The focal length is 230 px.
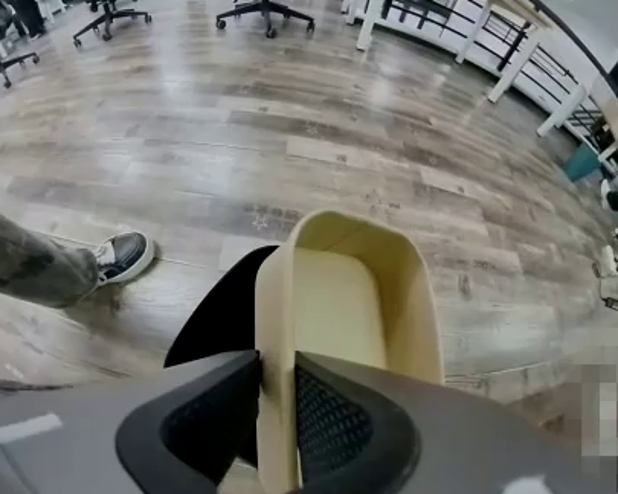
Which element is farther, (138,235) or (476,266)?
(476,266)

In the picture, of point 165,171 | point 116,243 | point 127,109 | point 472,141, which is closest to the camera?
point 116,243

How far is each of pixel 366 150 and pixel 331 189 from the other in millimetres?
248

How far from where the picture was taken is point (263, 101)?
79.1 centimetres

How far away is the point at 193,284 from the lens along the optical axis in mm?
477

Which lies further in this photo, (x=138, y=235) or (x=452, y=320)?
(x=452, y=320)

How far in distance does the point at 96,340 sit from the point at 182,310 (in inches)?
8.83

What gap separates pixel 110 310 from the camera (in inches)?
15.83

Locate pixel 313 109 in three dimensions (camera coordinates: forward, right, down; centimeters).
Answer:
(82.5, 3.2, -54.0)

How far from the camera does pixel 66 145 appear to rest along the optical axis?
53.8cm

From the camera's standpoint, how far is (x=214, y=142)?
65.9 centimetres

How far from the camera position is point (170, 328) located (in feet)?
1.40

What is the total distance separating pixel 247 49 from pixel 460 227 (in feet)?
4.36

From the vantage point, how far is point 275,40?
109.3cm

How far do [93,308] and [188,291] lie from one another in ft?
0.81

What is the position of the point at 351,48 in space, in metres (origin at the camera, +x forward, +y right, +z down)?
(1.222, 0.326, -1.283)

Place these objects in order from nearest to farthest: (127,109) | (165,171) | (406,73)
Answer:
(165,171), (127,109), (406,73)

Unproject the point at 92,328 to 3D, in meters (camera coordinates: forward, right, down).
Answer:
(0.373, -0.488, 0.197)

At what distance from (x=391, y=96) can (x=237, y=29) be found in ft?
3.65

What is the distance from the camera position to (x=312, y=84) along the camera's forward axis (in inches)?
35.72

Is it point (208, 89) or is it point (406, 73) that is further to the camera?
point (406, 73)

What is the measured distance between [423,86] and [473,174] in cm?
70.3

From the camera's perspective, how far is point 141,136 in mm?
616
